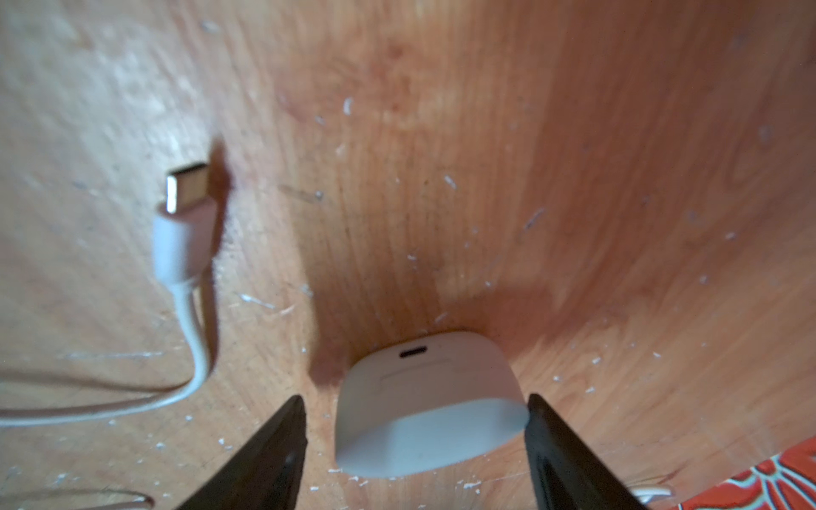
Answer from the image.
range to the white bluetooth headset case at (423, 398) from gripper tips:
1 in
